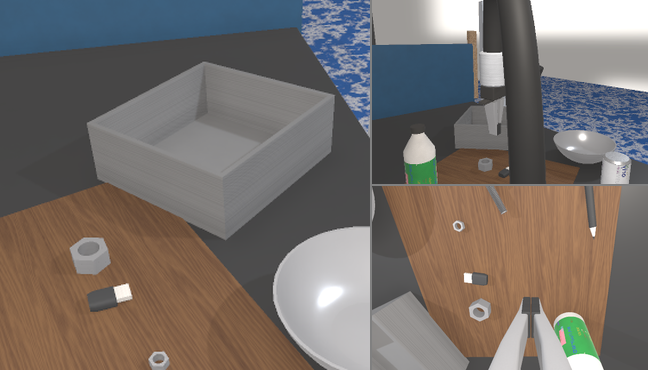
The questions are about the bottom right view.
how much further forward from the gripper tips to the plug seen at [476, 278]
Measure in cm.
16.2 cm

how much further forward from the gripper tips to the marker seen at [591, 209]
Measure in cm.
15.1 cm

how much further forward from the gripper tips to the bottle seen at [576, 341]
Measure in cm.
8.5 cm

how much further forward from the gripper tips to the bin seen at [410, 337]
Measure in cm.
11.8 cm

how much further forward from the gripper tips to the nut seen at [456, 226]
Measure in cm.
16.9 cm

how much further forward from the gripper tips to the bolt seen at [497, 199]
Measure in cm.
14.9 cm

